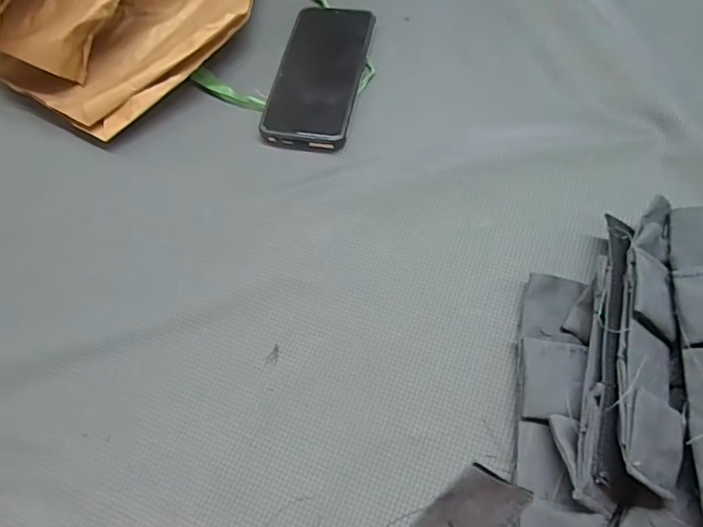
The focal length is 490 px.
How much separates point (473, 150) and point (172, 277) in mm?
268

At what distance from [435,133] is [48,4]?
0.37 m

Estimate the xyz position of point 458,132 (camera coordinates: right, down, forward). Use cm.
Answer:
(9.2, -11.3, 42.8)

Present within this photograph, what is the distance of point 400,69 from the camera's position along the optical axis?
1.538 ft

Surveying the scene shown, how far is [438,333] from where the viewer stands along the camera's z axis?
353 mm

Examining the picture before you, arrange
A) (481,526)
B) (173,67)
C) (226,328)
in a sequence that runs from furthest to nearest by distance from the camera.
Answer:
(173,67) > (226,328) > (481,526)

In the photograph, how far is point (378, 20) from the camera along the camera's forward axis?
503 mm

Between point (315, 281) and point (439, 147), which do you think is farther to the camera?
point (439, 147)

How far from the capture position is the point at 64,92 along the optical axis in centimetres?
45.4

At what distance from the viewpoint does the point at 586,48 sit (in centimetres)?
48.7

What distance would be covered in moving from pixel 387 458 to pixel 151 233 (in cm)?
25.2

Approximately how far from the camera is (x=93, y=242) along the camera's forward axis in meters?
0.38

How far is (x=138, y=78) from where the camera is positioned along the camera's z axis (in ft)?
1.41

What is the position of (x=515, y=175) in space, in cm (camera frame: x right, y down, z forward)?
(13.4, -7.2, 40.7)

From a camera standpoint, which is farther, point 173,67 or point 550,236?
point 173,67

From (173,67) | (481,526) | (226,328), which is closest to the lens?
(481,526)

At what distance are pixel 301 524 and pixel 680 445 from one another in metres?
0.23

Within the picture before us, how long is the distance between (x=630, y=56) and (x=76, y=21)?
513 millimetres

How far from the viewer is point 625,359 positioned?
11.85 inches

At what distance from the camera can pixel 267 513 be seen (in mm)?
302

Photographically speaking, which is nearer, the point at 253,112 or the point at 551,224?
the point at 551,224

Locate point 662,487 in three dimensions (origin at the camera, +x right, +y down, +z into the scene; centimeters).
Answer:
(17.4, 12.6, 27.7)

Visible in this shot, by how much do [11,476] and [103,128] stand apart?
0.29m
